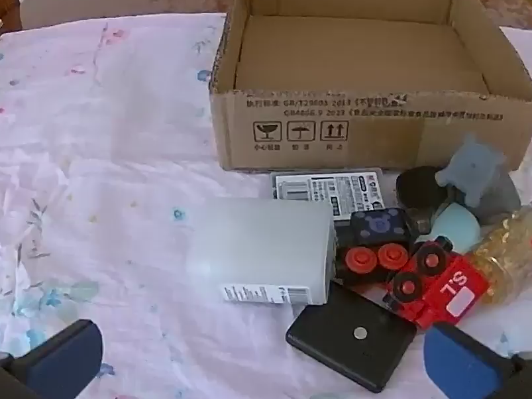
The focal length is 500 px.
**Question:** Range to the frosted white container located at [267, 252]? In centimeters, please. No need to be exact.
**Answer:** It's roughly 28 cm from the lens.

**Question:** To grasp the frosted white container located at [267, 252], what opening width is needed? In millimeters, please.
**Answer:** 84 mm

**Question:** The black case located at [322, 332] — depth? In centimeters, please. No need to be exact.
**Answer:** That's 29 cm.

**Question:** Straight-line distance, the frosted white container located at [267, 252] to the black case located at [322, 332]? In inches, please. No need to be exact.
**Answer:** Best guess: 2 in.

